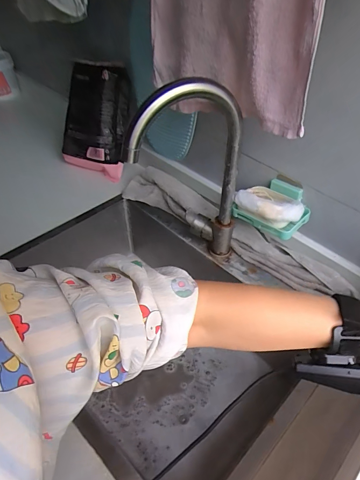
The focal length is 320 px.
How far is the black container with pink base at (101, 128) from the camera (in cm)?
79.1
